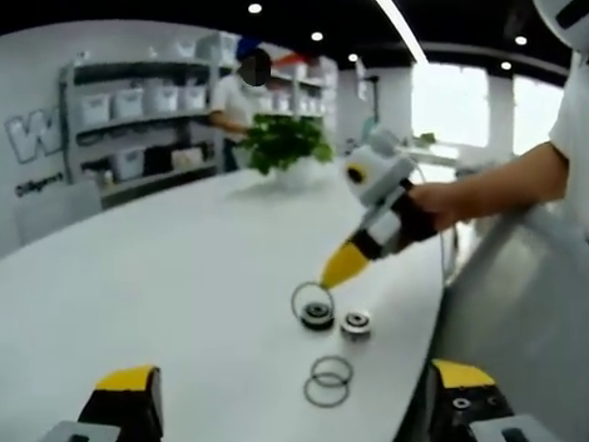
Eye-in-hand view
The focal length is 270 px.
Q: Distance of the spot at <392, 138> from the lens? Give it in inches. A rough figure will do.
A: 11
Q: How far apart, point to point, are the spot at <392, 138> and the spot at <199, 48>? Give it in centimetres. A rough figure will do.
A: 293
